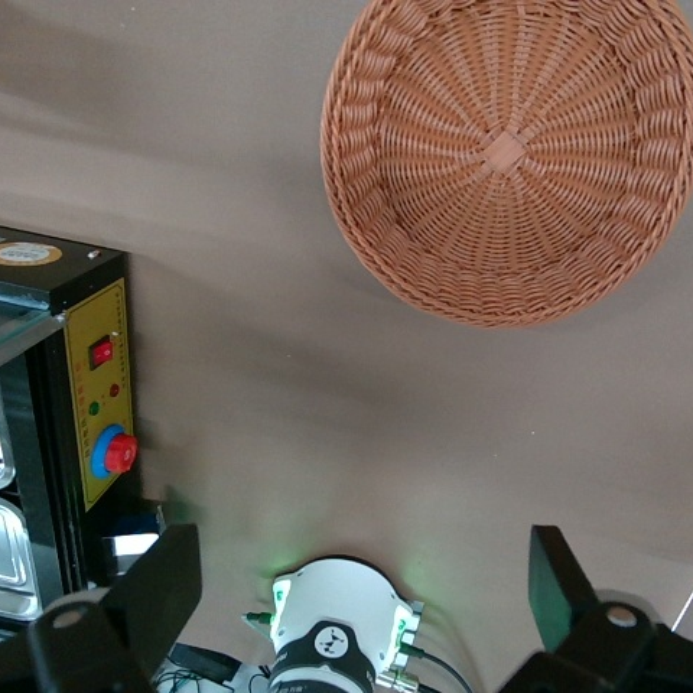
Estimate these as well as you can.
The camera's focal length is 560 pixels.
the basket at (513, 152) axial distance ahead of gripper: 0.34 meters
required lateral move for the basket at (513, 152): Right
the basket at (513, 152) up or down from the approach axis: Up
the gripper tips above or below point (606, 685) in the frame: Above
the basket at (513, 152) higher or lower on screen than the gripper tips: Higher
